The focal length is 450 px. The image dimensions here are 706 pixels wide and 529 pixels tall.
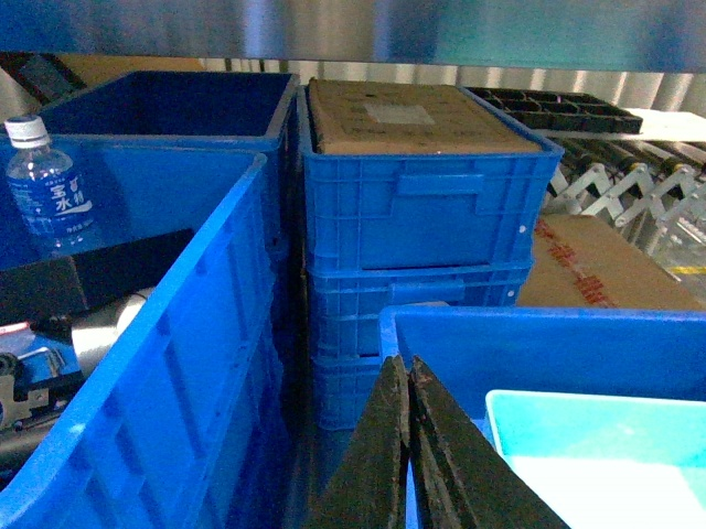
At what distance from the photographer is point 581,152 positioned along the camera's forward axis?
1.10 metres

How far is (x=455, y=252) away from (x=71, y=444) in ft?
1.63

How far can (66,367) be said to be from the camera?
432mm

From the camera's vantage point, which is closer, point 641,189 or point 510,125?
point 510,125

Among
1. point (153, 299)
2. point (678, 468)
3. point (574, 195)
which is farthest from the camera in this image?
point (574, 195)

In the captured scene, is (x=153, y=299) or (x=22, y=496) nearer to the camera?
(x=22, y=496)

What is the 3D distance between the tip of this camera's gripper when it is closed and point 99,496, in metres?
0.18

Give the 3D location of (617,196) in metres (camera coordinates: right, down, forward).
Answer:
(0.616, -0.196, 1.090)

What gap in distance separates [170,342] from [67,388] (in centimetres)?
20.0

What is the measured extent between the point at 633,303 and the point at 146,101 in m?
0.97

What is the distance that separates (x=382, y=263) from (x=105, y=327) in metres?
0.33

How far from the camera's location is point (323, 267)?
22.72 inches

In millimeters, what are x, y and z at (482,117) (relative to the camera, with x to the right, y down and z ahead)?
(187, -254, 711)

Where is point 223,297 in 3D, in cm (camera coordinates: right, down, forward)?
(-11.8, 1.7, 37.4)

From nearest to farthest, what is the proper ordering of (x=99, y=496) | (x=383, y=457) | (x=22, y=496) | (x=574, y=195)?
(x=383, y=457)
(x=22, y=496)
(x=99, y=496)
(x=574, y=195)

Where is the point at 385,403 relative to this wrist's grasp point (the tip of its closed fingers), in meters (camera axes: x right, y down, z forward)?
(-0.005, 0.001, -0.019)

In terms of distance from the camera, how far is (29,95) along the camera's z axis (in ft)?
3.57

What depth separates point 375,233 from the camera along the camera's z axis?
0.57 metres

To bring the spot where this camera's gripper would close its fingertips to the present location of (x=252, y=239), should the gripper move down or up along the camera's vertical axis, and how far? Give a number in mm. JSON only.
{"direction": "up", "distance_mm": 60}

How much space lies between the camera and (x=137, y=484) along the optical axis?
0.24 m

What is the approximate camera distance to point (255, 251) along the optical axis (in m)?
0.48

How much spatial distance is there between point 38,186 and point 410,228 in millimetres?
402

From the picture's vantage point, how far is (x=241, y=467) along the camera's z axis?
0.45m

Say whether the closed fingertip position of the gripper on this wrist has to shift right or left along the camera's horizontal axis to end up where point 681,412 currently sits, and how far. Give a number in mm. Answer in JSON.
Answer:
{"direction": "right", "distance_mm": 327}

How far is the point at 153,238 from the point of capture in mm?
452

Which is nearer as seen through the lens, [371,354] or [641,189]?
[371,354]

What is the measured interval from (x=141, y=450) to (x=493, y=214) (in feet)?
1.57
